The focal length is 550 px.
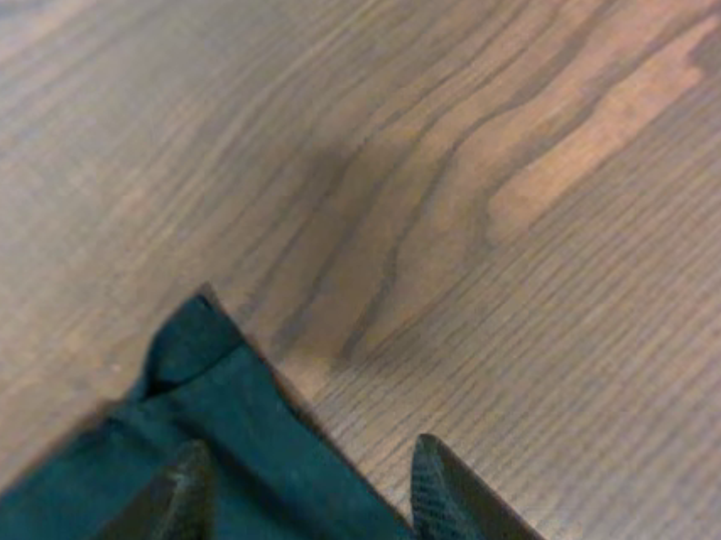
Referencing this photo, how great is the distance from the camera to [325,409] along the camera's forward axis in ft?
0.660

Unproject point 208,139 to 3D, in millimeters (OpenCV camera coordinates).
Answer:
(-68, -58, 239)

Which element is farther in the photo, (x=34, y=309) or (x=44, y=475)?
(x=34, y=309)

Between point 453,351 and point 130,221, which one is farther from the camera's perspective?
point 130,221

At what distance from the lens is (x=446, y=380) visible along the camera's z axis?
0.199 meters

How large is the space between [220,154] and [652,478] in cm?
20.2

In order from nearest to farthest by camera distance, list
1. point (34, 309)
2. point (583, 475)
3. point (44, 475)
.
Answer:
point (583, 475) → point (44, 475) → point (34, 309)

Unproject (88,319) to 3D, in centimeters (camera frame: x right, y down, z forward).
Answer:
(-11.6, 2.1, 22.3)

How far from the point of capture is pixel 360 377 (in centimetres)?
20.3

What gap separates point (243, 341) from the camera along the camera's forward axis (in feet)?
0.695

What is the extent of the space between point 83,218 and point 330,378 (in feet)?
0.441

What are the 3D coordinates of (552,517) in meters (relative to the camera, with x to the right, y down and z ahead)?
(0.062, 0.081, 0.183)

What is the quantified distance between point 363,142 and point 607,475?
150 mm

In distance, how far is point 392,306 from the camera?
209 millimetres

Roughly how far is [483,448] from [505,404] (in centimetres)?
1.7

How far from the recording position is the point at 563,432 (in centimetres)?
18.9

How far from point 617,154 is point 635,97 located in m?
0.025

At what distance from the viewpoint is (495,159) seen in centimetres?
21.9

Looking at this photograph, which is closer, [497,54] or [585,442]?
[585,442]

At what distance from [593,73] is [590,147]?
0.105 feet

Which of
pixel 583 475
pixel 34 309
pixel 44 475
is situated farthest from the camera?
pixel 34 309

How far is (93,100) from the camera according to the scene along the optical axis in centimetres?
25.4

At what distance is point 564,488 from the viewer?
0.606 ft
